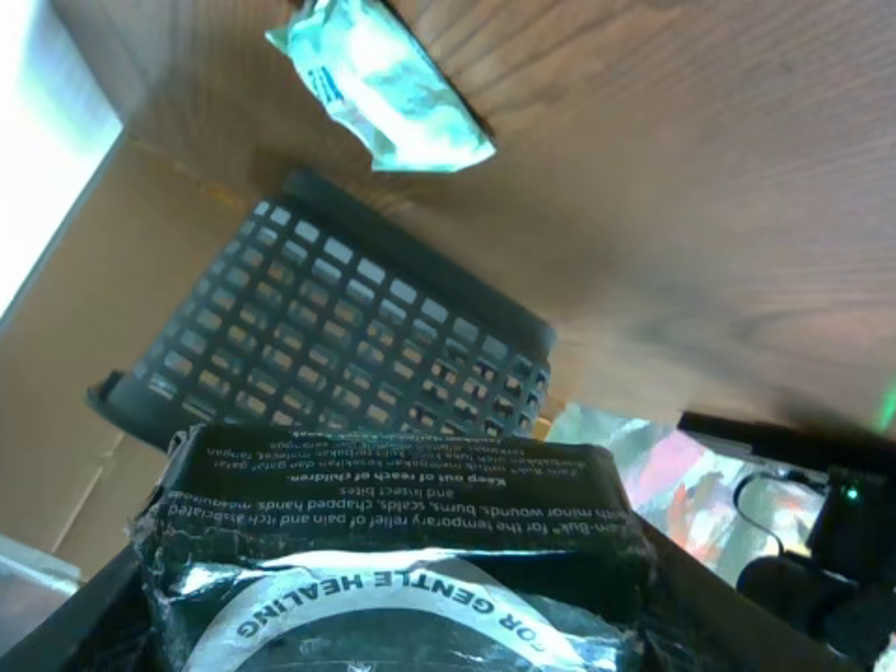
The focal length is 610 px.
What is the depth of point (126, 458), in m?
0.861
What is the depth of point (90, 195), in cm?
86.6
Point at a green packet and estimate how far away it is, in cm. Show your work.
Position in the image: (374, 77)
Edges: (342, 123), (426, 56)
Span in pixels = √((426 − 342)² + (123 − 56)²) = 107 px
True span ≈ 5.1 cm
Depth = focal length × true span / span in pixels = 610 × 5.1 / 107 = 29.1 cm
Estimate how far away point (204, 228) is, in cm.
90.9
